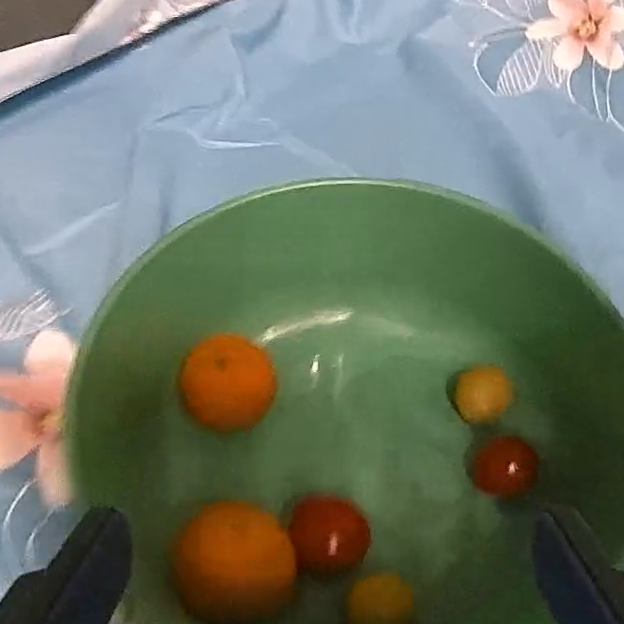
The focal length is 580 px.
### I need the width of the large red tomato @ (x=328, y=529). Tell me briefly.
Edge to edge, the large red tomato @ (x=328, y=529) spans 0.031 m.

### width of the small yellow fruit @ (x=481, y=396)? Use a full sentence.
To grasp the small yellow fruit @ (x=481, y=396), the gripper must open about 0.027 m.

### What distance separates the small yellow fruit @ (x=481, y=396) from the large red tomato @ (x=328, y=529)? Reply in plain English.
Straight-line distance, the small yellow fruit @ (x=481, y=396) to the large red tomato @ (x=328, y=529): 0.094 m.

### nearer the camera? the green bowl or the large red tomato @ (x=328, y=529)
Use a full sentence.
Weighing the green bowl against the large red tomato @ (x=328, y=529) for camera distance, the nearer is the large red tomato.

